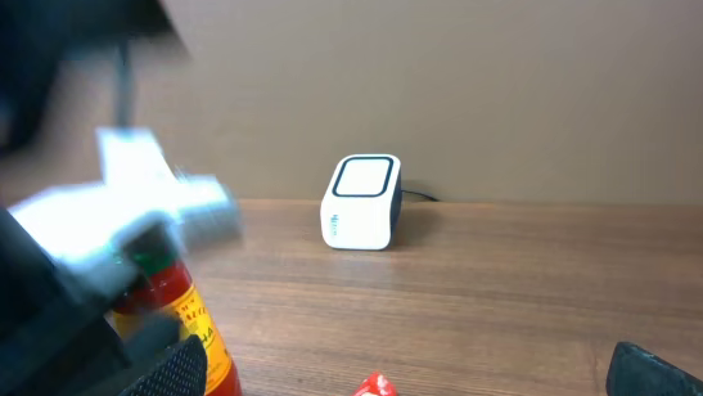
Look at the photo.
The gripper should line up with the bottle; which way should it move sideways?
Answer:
left
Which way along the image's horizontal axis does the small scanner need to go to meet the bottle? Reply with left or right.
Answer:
left
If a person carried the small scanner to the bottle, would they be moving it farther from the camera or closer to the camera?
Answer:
closer
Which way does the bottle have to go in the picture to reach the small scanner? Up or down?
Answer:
up
